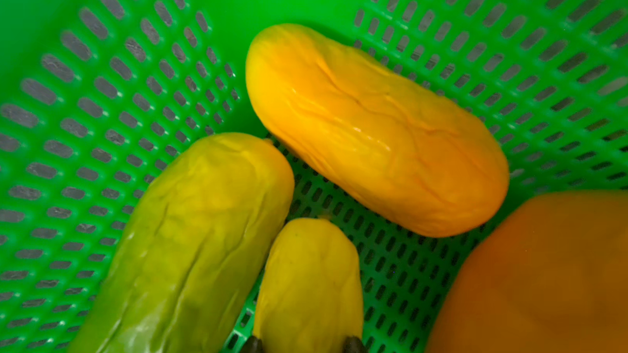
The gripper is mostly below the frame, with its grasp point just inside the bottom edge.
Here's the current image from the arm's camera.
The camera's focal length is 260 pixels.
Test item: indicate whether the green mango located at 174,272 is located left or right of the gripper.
Looks like left.
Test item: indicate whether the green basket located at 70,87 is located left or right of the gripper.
Looks like left.
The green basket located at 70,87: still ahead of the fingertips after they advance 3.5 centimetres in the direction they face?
No
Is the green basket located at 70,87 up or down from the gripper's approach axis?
Shift up.
